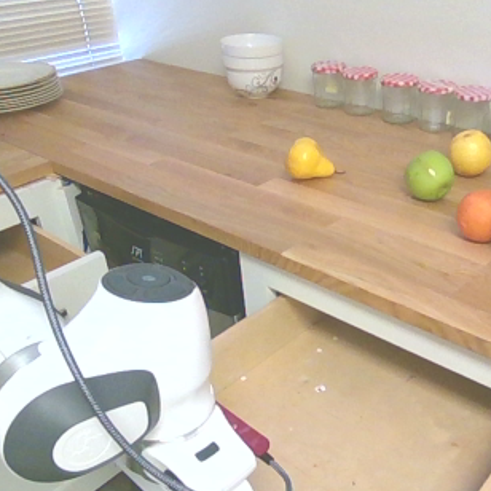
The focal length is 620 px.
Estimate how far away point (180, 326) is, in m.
0.465
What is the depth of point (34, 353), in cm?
43.4
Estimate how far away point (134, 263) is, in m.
0.491
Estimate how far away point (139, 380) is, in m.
0.446
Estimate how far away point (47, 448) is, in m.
0.411
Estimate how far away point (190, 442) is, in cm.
51.7
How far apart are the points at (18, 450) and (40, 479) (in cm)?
3.1
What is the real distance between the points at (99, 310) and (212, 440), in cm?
15.5
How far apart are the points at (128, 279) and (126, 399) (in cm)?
8.9
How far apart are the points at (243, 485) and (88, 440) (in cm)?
15.1
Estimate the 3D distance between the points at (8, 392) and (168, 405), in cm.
11.7
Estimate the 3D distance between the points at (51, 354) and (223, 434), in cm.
16.7
